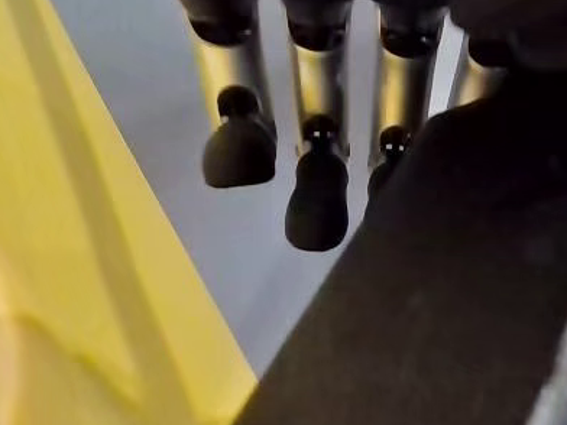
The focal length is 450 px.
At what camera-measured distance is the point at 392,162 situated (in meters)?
0.12

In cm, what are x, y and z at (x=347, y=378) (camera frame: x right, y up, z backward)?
(0.7, -1.9, -5.1)

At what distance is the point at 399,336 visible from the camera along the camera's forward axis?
0.166ft

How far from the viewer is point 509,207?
0.176ft

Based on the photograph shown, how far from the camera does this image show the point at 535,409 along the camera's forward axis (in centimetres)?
4.1

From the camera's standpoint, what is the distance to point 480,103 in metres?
0.06

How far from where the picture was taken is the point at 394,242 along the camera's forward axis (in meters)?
0.06

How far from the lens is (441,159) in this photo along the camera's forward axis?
0.201 ft

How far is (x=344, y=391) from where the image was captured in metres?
0.05

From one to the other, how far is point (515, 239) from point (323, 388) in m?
0.03

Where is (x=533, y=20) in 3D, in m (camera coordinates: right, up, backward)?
(0.028, 0.022, -0.051)

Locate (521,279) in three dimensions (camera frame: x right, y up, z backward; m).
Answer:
(0.027, -0.008, -0.048)

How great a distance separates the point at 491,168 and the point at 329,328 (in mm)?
30

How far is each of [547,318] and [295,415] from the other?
0.100ft

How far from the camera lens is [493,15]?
5.3 centimetres

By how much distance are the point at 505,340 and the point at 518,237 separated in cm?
1.3

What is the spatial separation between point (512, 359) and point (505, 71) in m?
0.04
